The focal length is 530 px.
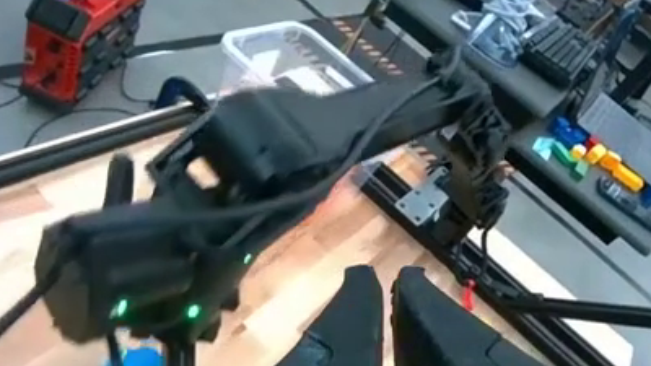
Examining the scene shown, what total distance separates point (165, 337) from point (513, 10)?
0.959 meters

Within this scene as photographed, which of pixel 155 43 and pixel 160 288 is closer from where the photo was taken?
pixel 160 288

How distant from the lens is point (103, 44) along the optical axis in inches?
71.47

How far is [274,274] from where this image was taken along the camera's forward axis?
0.636 meters

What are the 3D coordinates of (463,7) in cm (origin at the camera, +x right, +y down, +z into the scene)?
(32.4, -41.4, 124.4)

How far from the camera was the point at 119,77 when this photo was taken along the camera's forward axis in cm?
210.4

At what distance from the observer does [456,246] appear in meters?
0.799

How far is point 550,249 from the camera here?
2.528 metres

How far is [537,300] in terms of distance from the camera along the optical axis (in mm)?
738

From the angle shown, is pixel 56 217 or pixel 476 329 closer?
pixel 476 329

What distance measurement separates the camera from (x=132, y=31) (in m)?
2.011

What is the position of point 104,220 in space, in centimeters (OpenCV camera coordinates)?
(-10.8, 1.8, 26.0)

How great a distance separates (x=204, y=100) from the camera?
756 mm

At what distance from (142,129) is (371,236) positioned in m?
0.346

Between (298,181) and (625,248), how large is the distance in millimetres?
3089

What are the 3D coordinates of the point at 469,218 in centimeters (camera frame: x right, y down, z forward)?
(20.3, 5.1, 73.8)

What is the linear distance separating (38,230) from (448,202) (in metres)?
0.533

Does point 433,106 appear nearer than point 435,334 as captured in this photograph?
No

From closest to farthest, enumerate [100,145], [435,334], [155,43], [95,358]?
[435,334] < [95,358] < [100,145] < [155,43]

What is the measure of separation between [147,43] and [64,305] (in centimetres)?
226.1

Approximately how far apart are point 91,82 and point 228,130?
176.4cm

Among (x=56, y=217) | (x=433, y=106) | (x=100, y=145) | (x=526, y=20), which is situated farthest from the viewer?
(x=526, y=20)

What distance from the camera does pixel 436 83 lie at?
396mm
